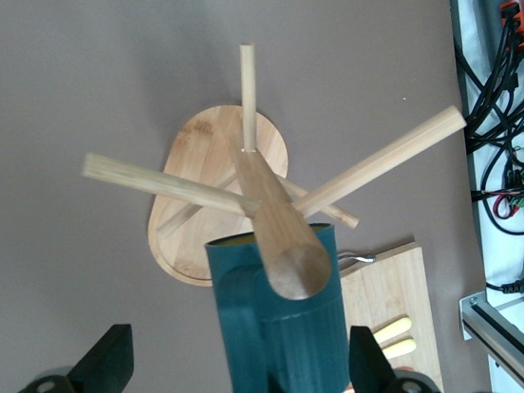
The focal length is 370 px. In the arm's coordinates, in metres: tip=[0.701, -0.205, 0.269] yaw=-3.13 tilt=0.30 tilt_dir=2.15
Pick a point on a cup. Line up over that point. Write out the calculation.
Cup: at (285, 335)
Where the gripper would land: (240, 342)
Offset right in the image ≈ 0.019 m
Offset up in the image ≈ 0.005 m
Image right, in the arm's axes = (cos(yaw), sin(yaw)) = (cos(-3.13), sin(-3.13)) = (-1.000, -0.012)
Image up, in the arm's axes = (-sin(yaw), cos(yaw)) = (0.012, -1.000)
Move = offset right × image right + offset up × image up = 0.019 × (-1.000, -0.012) + 0.005 × (0.012, -1.000) = (-0.019, -0.005) m
New position = tip + move = (0.701, -0.205) + (-0.019, -0.005) = (0.682, -0.210) m
Length of the move = √((-0.019)² + (-0.005)²) = 0.01965 m
Lined up before the move (within 0.02 m)? 0.01965 < 0.02, so yes
